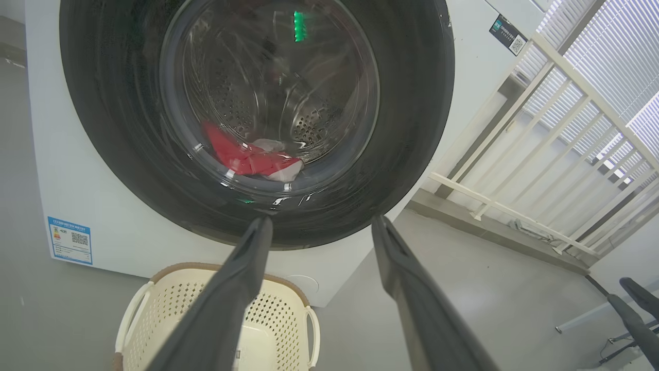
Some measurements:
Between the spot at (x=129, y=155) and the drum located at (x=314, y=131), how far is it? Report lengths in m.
roughly 0.279 m
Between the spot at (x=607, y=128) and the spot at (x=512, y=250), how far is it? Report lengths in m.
roughly 1.013 m
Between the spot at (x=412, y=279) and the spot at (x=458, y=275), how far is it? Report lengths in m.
roughly 1.339 m
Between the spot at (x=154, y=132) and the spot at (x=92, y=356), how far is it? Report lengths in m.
roughly 0.399 m
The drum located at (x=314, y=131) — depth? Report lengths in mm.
450 mm or so.
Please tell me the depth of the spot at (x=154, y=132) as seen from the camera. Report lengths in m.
It's roughly 0.345 m from the lens.
